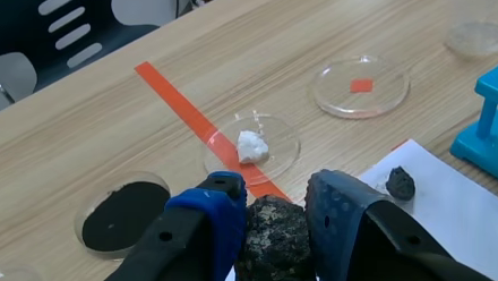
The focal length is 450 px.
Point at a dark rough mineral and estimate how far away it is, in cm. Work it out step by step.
Pixel: (273, 266)
Edge pixels: (240, 255), (310, 255)
Apparent span = 310 - 240 = 70 px
Real span: about 2.2 cm
Depth = focal length * real span / apparent span = 450 * 2.2 / 70 = 14.1 cm
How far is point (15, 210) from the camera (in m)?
0.429
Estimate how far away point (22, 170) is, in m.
0.467
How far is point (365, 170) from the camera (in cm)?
36.9
